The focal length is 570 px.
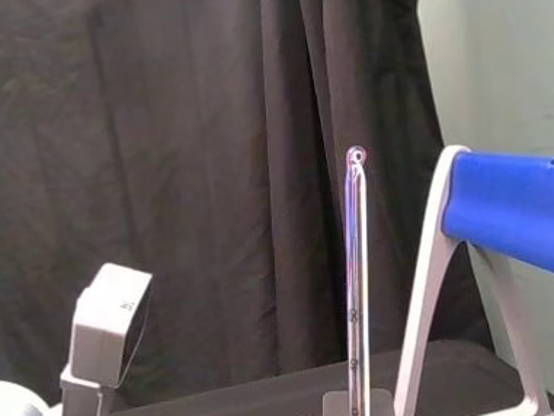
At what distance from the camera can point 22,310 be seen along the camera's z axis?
52.57 inches

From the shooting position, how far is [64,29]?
1202 millimetres

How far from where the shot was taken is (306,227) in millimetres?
1021

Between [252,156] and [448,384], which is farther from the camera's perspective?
[252,156]

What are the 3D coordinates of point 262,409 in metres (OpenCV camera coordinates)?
(-0.016, 0.226, 0.646)

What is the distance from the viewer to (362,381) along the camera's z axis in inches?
5.71

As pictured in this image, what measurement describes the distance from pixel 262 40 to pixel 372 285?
1.552ft

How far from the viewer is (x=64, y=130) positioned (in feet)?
4.062

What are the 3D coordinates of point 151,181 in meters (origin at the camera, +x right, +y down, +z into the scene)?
(-0.258, -0.056, 1.213)

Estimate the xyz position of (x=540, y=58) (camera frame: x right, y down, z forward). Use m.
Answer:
(0.436, -0.248, 0.913)

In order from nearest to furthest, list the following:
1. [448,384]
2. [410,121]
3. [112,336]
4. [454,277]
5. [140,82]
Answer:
[112,336] < [448,384] < [410,121] < [454,277] < [140,82]

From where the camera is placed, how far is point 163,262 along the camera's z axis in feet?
4.062

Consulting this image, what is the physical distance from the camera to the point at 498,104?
1.061 metres

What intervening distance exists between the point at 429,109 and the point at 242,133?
1.178 feet

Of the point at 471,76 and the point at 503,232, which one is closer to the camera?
the point at 503,232

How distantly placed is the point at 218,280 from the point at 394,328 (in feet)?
1.377

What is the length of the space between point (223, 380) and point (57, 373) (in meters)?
0.399

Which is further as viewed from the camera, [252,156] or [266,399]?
[252,156]

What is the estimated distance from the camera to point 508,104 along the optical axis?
40.45 inches

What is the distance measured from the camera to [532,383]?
1.730ft

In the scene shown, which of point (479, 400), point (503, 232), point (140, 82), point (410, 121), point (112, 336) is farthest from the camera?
point (140, 82)

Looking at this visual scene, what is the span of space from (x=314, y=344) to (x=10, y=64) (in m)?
0.856

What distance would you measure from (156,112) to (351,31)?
0.473 m
